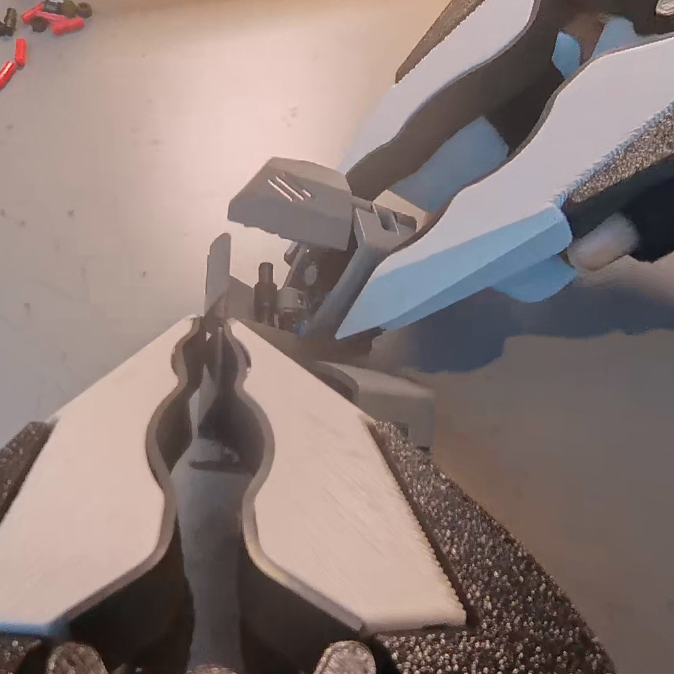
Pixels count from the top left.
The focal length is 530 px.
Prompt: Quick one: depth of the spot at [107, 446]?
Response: Its depth is about 8.3cm.

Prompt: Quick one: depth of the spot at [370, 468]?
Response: Its depth is about 8.8cm.

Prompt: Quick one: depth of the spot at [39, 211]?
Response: Its depth is about 19.8cm.

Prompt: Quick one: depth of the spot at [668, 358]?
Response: Its depth is about 23.4cm.

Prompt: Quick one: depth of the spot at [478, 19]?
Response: Its depth is about 17.4cm.

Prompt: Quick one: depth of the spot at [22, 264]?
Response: Its depth is about 18.4cm.

